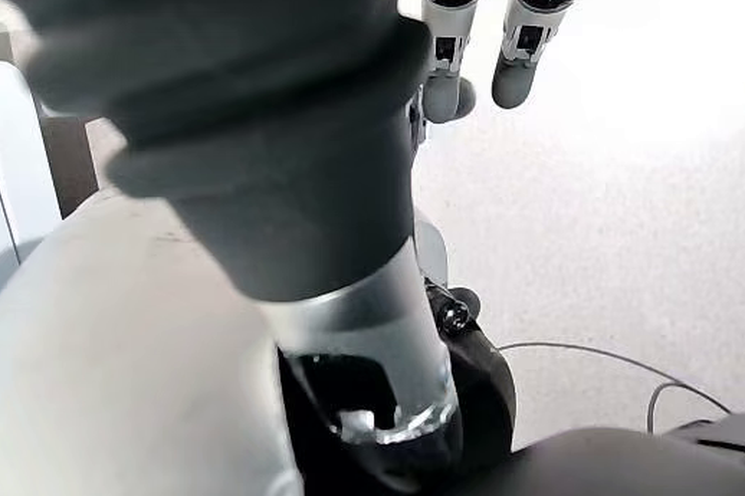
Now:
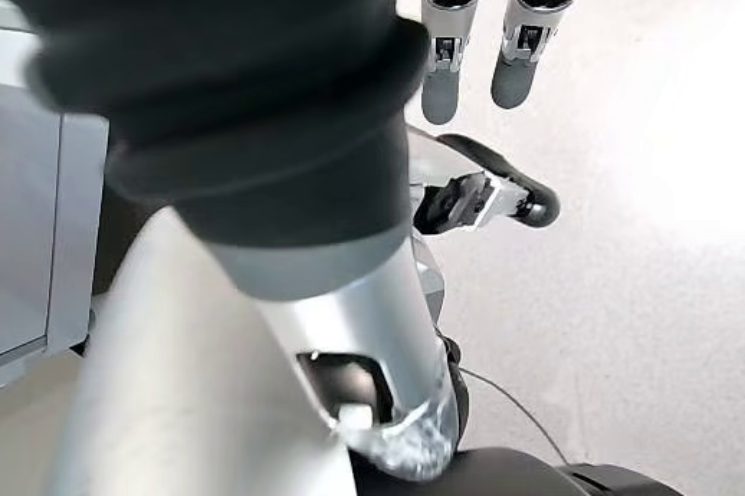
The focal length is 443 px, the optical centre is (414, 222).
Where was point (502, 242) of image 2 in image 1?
[495, 155]
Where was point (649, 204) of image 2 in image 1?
[616, 47]
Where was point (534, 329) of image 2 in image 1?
[564, 227]
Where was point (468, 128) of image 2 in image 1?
hidden
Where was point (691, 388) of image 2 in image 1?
[739, 207]
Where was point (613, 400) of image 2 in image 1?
[671, 258]
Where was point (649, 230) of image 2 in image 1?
[628, 72]
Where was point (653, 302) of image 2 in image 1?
[664, 140]
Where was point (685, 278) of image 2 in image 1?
[683, 101]
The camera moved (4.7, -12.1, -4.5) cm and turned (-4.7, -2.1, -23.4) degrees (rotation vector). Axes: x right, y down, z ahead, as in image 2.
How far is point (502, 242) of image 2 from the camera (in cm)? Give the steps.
Same point in image 1: (495, 155)
Lens distortion: small
Corrected for the turn = (495, 155) rotated by (4.7, 2.1, 23.4) degrees = (540, 160)
Disparity in y = 160 - 242 = -82 px
Pixels from centre = 160 - 222 = -62 px
Depth = (focal length * move down - pixels from centre * move ahead) / disparity = (443 * (-12.1) - (-62) * (-4.5)) / (-82) = (-5360.3 - 279) / (-82) = -5639.3 / (-82) = 68.8 cm
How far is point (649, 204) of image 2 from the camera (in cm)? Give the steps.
Same point in image 1: (616, 47)
Lens distortion: small
Corrected for the turn = (616, 47) rotated by (4.7, 2.1, 23.4) degrees = (705, 105)
Disparity in y = 105 - 204 = -99 px
Pixels from centre = 105 - 222 = -117 px
Depth = (focal length * move down - pixels from centre * move ahead) / disparity = (443 * (-12.1) - (-117) * (-4.5)) / (-99) = (-5360.3 - 526.5) / (-99) = -5886.8 / (-99) = 59.5 cm
